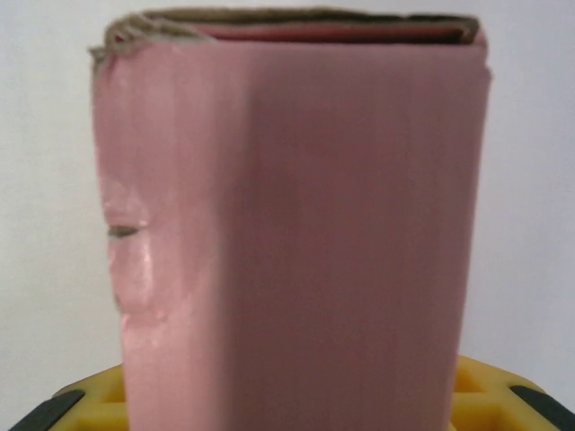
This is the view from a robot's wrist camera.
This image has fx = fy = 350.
how far is it the spot at pixel <414, 402> to the spot at pixel <58, 57>
a) 21.4 cm
b) 13.2 cm
Answer:
b)
which one closer to camera, the spot at pixel <553, 333> or the spot at pixel <414, 402>?
a) the spot at pixel <414, 402>
b) the spot at pixel <553, 333>
Answer:
a)
So which is further, the spot at pixel <561, 318> or the spot at pixel <83, 114>?
a) the spot at pixel <561, 318>
b) the spot at pixel <83, 114>
Answer:
a)
From where the camera is, is the spot at pixel <526, 361> the more distant one compared to the spot at pixel <92, 47>?
a) Yes
b) No
Answer:
a)
